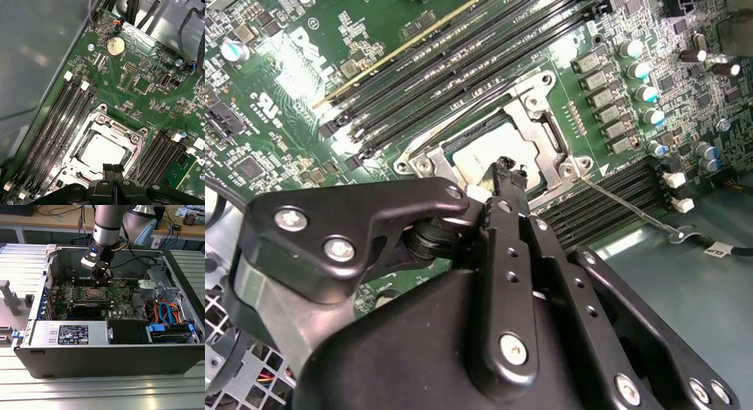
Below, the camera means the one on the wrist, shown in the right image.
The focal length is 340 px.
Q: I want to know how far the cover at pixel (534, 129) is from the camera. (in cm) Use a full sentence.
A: The cover at pixel (534, 129) has a depth from the camera of 18.6cm.
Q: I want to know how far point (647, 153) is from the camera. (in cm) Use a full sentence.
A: Point (647, 153) has a depth from the camera of 20.5cm.
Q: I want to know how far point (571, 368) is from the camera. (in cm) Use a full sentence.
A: Point (571, 368) has a depth from the camera of 7.4cm.
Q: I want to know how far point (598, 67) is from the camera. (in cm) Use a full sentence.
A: Point (598, 67) has a depth from the camera of 17.9cm.
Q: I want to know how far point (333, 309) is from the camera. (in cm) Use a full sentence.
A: Point (333, 309) has a depth from the camera of 7.0cm.
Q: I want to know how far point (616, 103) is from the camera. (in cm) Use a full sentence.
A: Point (616, 103) has a depth from the camera of 18.8cm.
